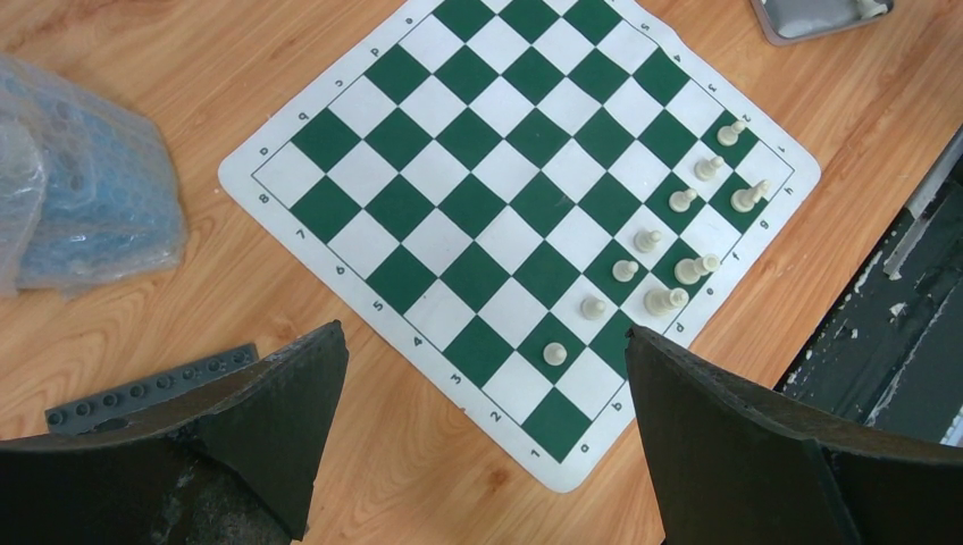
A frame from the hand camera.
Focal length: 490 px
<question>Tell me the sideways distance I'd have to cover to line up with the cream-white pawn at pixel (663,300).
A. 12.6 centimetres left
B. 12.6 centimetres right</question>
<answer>B. 12.6 centimetres right</answer>
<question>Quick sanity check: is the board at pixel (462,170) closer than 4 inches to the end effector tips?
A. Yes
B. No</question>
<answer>B. No</answer>
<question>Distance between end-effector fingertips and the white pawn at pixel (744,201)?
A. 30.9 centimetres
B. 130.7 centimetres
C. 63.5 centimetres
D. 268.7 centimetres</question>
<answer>A. 30.9 centimetres</answer>
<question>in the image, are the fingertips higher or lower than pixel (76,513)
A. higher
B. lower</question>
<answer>A. higher</answer>
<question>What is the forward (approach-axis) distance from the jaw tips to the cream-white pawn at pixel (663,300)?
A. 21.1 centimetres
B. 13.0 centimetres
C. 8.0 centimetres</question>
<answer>B. 13.0 centimetres</answer>
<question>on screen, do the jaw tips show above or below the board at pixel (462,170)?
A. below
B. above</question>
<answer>A. below</answer>
